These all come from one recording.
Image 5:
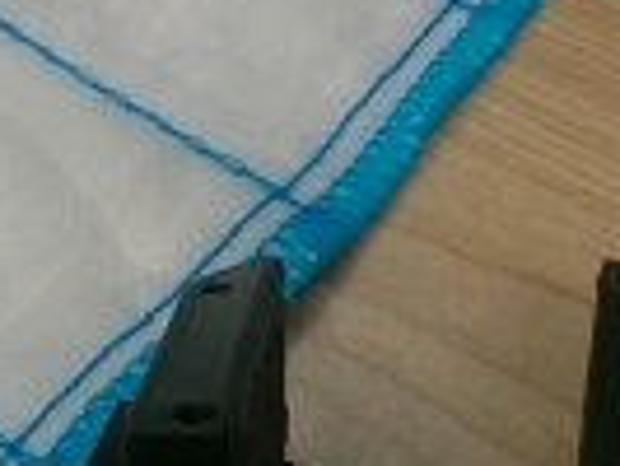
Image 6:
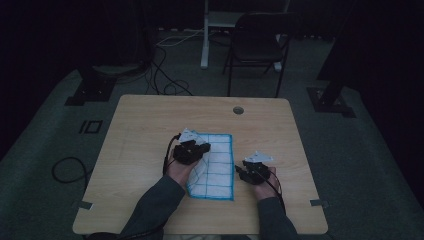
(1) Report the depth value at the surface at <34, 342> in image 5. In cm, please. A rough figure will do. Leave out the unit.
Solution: 12
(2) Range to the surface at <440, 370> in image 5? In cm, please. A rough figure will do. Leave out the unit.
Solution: 12
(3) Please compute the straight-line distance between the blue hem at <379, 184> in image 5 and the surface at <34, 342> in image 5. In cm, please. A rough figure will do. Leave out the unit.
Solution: 5
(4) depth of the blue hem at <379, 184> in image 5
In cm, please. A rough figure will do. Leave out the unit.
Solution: 14
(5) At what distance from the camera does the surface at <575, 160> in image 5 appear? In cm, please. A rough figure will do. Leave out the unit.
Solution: 14
